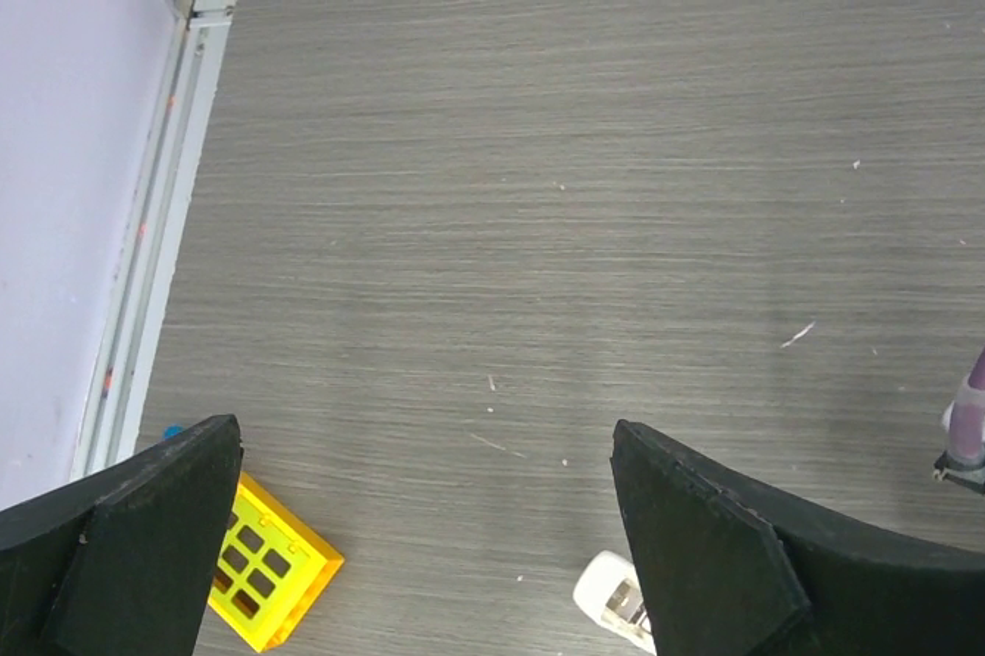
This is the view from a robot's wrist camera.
How far are the fingers' ends from the yellow block? About 25.6 centimetres.
